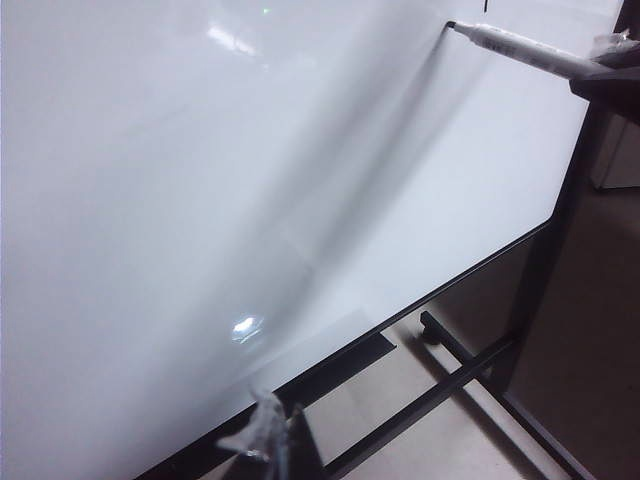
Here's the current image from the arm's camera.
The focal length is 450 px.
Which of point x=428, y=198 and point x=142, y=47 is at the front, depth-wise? point x=142, y=47
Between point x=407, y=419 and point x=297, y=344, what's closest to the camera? point x=297, y=344
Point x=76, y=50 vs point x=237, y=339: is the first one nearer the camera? yes
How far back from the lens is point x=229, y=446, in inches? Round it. 19 inches
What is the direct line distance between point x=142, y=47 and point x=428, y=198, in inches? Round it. 12 inches
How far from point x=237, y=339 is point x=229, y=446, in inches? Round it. 5 inches
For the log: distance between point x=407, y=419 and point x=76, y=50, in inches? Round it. 31 inches
